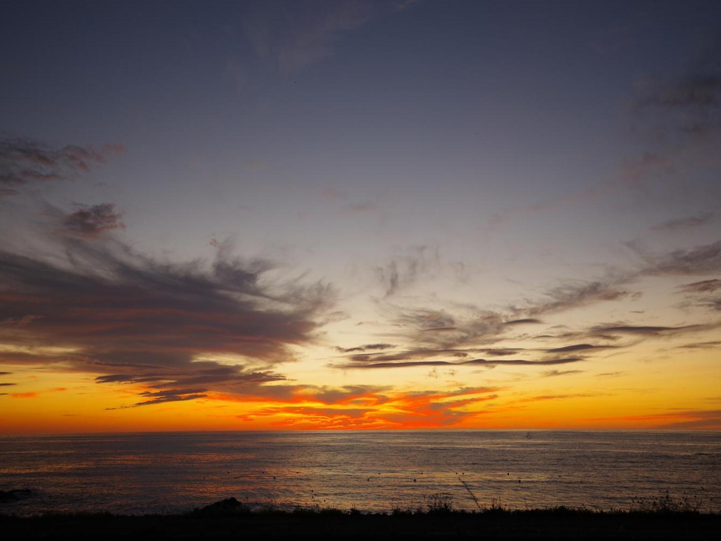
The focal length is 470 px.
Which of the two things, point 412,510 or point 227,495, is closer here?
point 412,510

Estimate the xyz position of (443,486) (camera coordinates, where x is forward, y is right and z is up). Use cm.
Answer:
(6591, 1169, -3105)

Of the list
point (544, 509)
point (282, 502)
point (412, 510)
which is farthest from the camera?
point (282, 502)

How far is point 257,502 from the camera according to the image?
178 feet

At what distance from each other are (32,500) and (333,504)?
37.8 metres

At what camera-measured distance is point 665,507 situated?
32.2 m

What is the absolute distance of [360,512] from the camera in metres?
40.3

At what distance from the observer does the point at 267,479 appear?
78.9 meters

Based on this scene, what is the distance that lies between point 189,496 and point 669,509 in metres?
52.6

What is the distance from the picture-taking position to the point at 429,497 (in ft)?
184

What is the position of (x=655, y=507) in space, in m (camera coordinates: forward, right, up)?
(41.92, 26.51, -21.86)

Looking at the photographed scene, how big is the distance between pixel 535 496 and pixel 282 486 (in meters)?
35.6

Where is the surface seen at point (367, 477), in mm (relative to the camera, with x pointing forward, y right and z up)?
(77875, 1272, -35168)

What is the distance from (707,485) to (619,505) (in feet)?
101

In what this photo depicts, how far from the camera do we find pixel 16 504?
54.3 metres

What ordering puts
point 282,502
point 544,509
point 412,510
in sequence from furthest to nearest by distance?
point 282,502 > point 412,510 > point 544,509

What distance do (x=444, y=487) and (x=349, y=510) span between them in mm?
23781

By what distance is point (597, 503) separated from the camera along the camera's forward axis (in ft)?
170

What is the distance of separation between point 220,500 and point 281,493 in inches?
364

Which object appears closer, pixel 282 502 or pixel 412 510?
pixel 412 510

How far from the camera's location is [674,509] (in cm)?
3477

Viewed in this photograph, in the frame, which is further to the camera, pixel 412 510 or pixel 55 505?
pixel 55 505

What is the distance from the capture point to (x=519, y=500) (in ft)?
174
